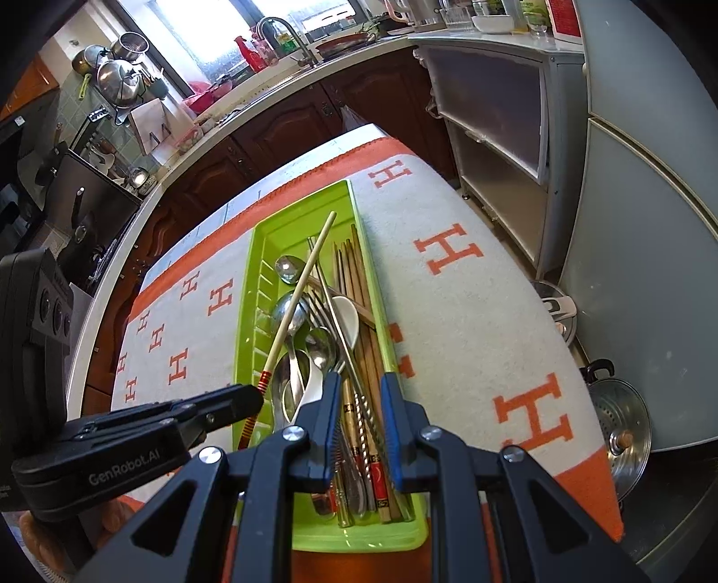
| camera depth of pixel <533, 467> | 2.3 in |
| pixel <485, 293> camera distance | 7.4 in |
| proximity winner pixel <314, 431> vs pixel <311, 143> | pixel <314, 431> |
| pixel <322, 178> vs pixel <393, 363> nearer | pixel <393, 363> |
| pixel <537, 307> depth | 6.6 in |
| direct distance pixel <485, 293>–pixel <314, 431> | 6.2 in |
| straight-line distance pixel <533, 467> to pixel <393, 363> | 4.0 in |
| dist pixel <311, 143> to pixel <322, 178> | 26.1 in |
